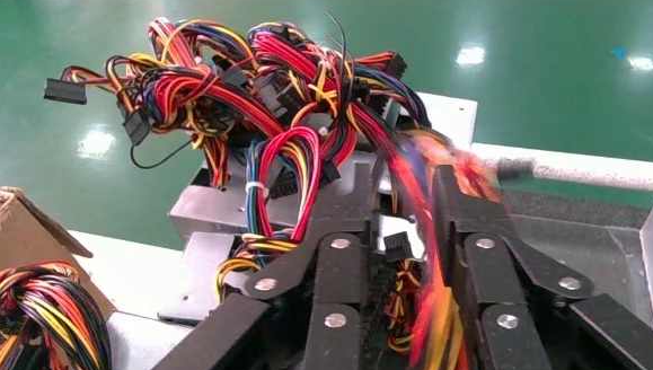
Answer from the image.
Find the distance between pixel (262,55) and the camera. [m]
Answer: Around 0.334 m
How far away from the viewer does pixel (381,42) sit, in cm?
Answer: Around 228.6 cm
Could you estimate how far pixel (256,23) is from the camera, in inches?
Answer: Around 100.1 in
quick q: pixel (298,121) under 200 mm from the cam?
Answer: No
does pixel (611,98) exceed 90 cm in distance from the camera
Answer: Yes
